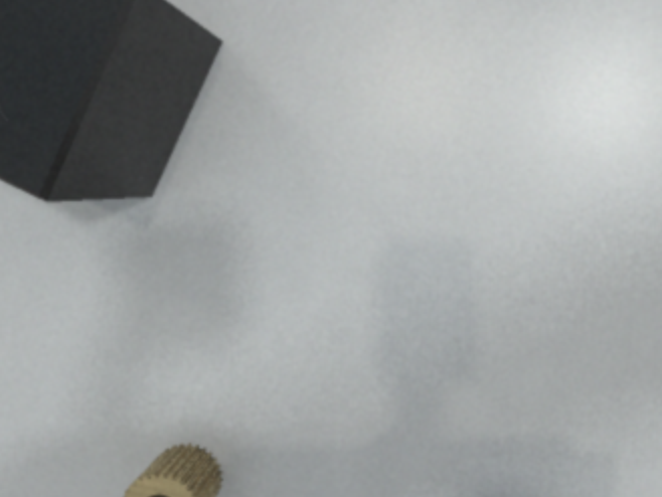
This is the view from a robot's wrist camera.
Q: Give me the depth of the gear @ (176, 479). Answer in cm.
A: 17.9
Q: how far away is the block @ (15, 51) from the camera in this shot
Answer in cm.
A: 13.7
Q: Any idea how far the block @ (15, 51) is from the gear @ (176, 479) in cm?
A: 12.0
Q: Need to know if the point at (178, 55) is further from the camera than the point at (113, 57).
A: yes
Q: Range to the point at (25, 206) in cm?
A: 19.8
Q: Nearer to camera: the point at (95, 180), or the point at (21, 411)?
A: point at (95, 180)
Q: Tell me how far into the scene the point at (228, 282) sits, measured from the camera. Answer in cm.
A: 19.1
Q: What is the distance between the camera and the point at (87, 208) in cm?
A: 19.5
